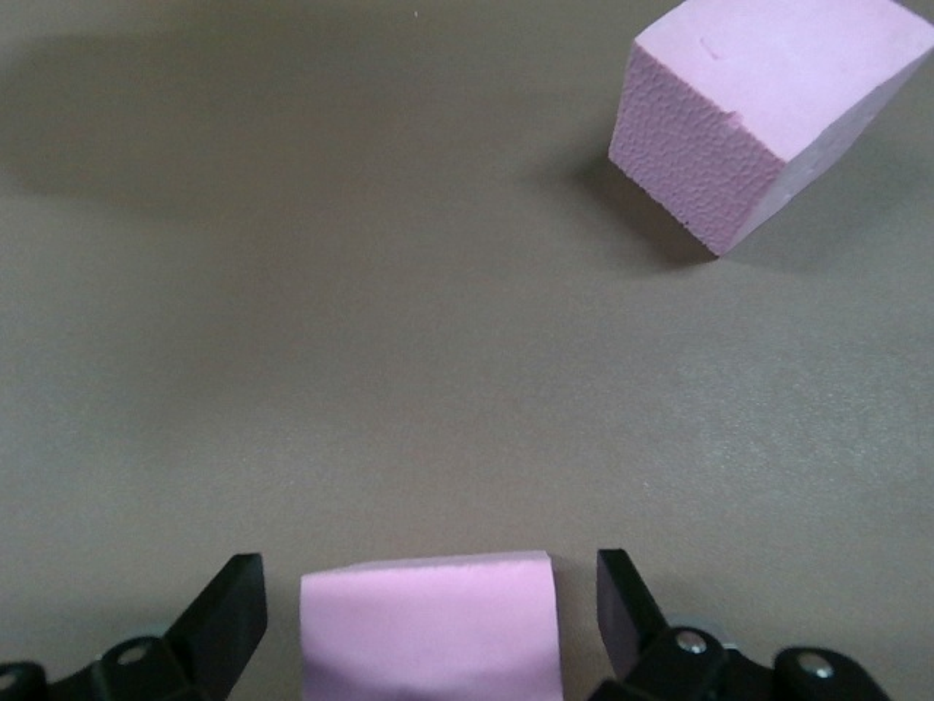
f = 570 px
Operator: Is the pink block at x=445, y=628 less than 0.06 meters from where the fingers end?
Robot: Yes.
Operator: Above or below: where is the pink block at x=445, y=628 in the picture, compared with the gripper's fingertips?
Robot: Below.
